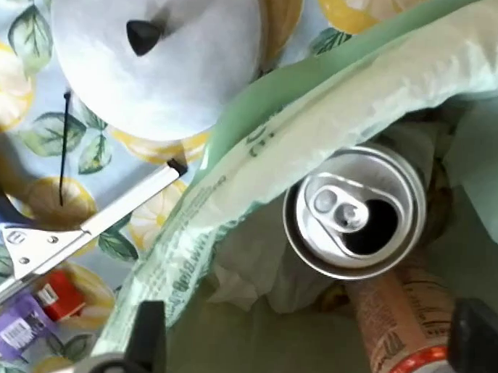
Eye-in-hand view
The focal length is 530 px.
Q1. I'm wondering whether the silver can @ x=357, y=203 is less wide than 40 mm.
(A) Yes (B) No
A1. B

